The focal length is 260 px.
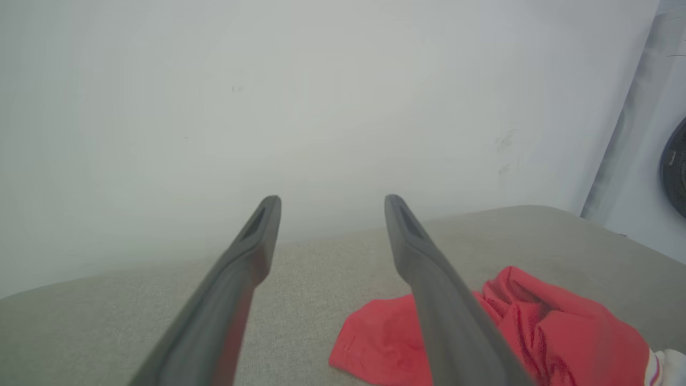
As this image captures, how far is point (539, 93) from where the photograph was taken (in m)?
0.736

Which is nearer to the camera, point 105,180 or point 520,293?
point 520,293

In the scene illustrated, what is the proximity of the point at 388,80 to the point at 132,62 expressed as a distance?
49.0 cm

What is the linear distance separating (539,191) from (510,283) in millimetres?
805

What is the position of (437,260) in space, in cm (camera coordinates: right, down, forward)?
(2.7, 2.1, 7.3)

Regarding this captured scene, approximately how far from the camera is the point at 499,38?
2.075 ft

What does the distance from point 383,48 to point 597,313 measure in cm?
54.7

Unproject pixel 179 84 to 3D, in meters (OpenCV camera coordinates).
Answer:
(-0.292, -0.184, 0.465)

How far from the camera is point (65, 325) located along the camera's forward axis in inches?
11.17

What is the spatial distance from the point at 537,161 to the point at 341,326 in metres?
0.872

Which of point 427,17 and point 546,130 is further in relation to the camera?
point 546,130

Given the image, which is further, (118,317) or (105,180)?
(105,180)

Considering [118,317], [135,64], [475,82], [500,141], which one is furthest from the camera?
[500,141]

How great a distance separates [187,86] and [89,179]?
25.7cm

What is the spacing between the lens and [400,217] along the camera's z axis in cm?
9.0

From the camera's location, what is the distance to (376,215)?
701 mm

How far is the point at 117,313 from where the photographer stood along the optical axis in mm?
302

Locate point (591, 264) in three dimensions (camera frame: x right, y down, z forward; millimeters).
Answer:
(395, 124, 392)

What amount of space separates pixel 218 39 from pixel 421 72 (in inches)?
16.91

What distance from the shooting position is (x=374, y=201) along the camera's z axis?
0.685m

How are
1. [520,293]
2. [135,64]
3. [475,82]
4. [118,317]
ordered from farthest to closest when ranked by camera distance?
1. [475,82]
2. [135,64]
3. [118,317]
4. [520,293]

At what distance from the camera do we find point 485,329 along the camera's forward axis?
0.180 feet

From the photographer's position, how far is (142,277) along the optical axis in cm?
37.1
